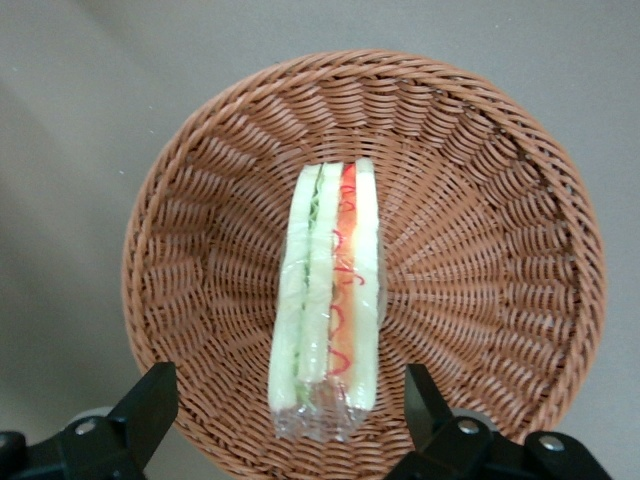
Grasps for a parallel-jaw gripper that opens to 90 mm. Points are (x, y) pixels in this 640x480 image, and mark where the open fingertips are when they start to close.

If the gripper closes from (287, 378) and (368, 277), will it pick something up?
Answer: No

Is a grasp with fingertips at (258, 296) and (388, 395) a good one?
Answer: Yes

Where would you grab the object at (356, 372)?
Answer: [[239, 329], [413, 308]]

